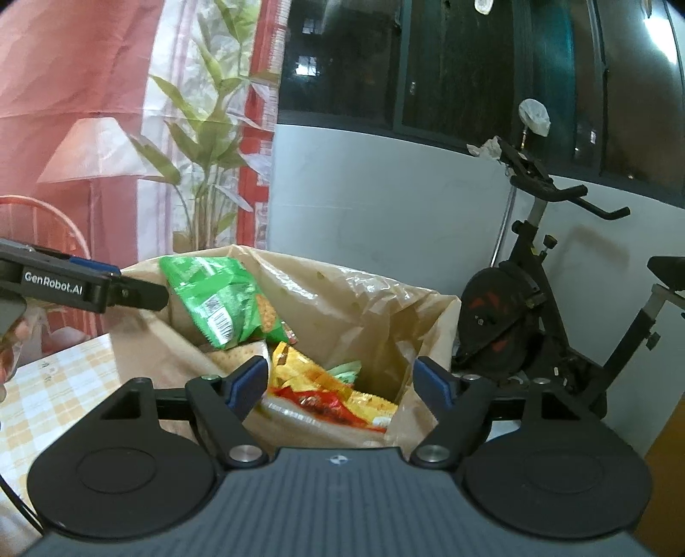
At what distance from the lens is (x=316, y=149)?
3.614 ft

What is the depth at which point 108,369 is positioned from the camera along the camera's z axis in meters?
0.430

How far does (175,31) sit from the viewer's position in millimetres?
459

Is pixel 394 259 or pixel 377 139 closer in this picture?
pixel 377 139

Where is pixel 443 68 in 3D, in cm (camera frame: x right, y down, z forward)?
(52.7, -106.5, 126.5)

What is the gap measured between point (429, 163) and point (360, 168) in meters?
0.318

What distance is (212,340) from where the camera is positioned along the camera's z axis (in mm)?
269

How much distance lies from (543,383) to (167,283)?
333 millimetres

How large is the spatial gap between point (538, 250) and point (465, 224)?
1.276 ft

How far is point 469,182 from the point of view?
4.345 ft

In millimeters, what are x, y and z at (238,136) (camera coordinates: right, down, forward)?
(-247, -365, 710)

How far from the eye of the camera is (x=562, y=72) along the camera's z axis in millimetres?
1119

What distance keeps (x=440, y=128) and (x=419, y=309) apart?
134.8cm

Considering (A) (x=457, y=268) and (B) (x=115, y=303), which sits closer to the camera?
(B) (x=115, y=303)

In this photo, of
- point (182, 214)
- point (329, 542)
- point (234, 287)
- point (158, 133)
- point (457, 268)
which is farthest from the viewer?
point (457, 268)

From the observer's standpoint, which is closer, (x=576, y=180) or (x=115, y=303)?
(x=115, y=303)

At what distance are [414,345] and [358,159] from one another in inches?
39.43

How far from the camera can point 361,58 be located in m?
1.176

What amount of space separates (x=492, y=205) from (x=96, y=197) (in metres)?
1.536

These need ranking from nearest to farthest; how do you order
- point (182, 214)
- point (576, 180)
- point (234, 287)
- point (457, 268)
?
point (234, 287) < point (182, 214) < point (576, 180) < point (457, 268)

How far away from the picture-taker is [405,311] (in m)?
0.314

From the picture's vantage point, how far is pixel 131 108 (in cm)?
46.5

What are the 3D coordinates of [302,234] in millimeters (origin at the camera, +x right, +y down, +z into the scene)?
(-132, -183, 1189)
